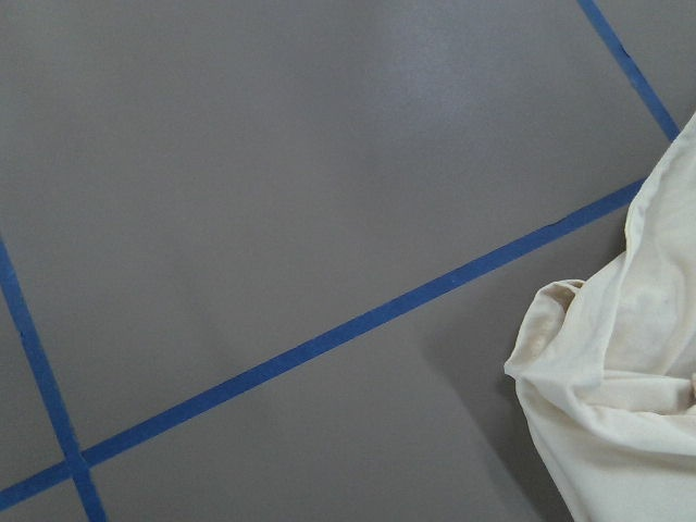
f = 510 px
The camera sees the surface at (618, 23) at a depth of 0.33 meters.
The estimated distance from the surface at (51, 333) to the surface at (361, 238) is 0.19 meters.
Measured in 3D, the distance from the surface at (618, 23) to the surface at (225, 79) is 0.25 meters.
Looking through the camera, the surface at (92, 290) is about 0.29 meters away.
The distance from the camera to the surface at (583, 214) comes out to 0.30 meters.
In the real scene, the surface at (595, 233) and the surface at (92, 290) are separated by 0.30 meters, point to point.
